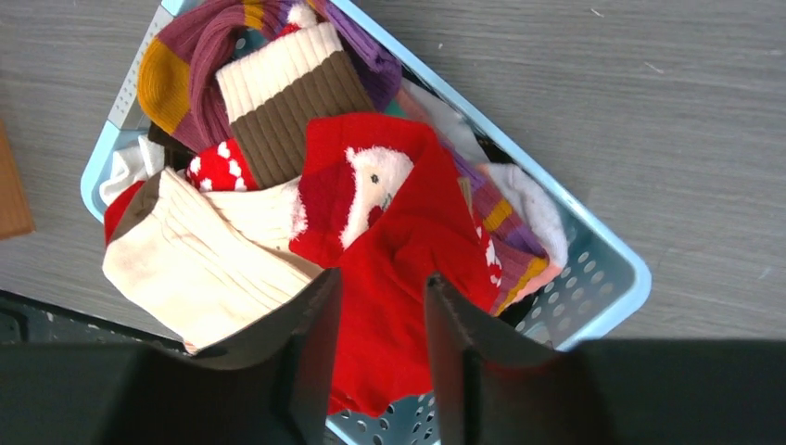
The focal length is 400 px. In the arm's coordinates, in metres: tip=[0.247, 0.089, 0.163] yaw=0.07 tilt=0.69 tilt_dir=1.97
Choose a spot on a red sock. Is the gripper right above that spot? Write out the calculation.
Red sock: pixel (413, 234)
Going straight down, the gripper lands at: (398, 253)
Error right in the picture ≈ 0.008 m
Error up in the picture ≈ 0.009 m
Picture right, in the arm's axes = (cos(yaw), sin(yaw)) = (cos(0.07), sin(0.07)) = (0.998, 0.070)
Picture up, in the arm's axes = (-sin(yaw), cos(yaw)) = (-0.070, 0.998)
Move = error right × picture right + error up × picture up = 0.008 × (0.998, 0.070) + 0.009 × (-0.070, 0.998) = (0.007, 0.010) m
Goal = tip + move = (0.247, 0.089) + (0.007, 0.010) = (0.254, 0.099) m
Distance to move = √(0.007² + 0.010²) = 0.012 m
Lined up (within 0.02 m)? 0.012 < 0.02, so yes
